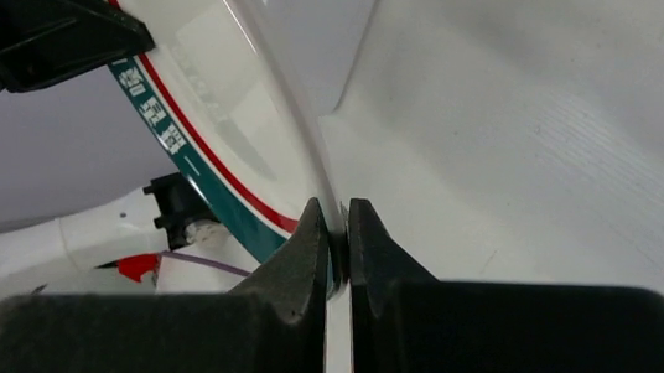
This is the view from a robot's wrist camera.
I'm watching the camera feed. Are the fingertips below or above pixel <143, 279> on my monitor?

above

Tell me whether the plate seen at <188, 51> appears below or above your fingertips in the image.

above

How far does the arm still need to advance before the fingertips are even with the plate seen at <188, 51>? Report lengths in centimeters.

about 8.8 cm

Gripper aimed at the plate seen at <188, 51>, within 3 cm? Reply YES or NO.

NO

